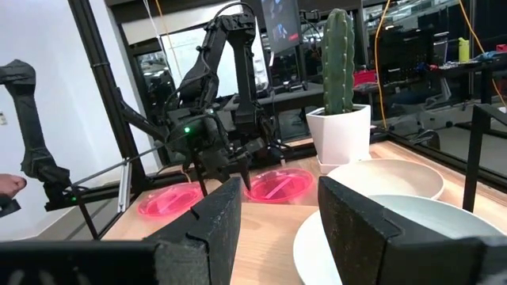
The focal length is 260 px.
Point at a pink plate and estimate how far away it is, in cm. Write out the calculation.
Position in the image: (169, 201)
Endpoints: (138, 209), (201, 193)
Size in pixels = √((201 − 138)² + (209 − 193)²) = 65 px
Actual size ≈ 15.2 cm
Depth = focal length × actual size ÷ size in pixels = 260 × 15.2 ÷ 65 = 60.8 cm
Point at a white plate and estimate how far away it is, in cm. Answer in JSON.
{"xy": [437, 214], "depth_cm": 27.8}
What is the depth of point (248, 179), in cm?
58.6
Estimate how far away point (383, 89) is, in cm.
244.2
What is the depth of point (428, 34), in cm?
216.0
